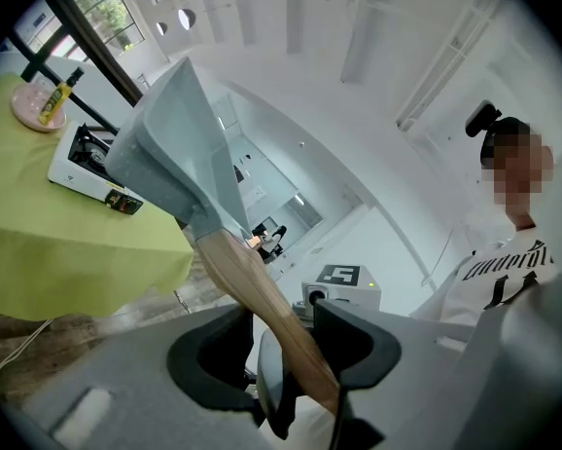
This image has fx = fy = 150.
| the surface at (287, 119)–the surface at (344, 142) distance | 2.6 feet |
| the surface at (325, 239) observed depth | 9.8 feet |
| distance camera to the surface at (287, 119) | 5.5 feet |
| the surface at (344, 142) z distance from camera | 5.0 feet |
